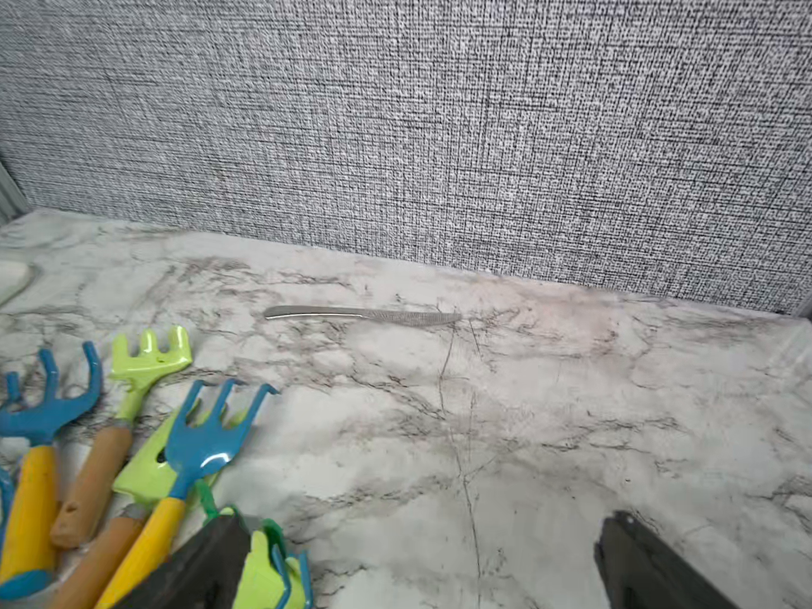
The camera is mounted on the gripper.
side-to-side offset of the thin metal strip at (365,313) from fingertips
(Unit: millimeters) Digits only. Use signs: + is right.
-70
distance camera the thin metal strip at (365,313)
(Unit: millimeters) Digits only.
445
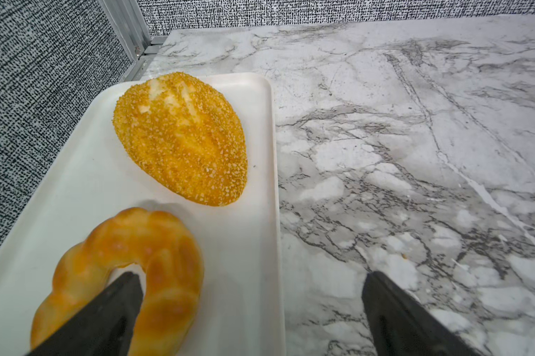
side-to-side offset of the white tray at (84,189) from fingertips
(Unit: millimeters) Digits only. Use signs: + is right.
-150
distance camera the white tray at (84,189)
(Unit: millimeters) Digits only.
219
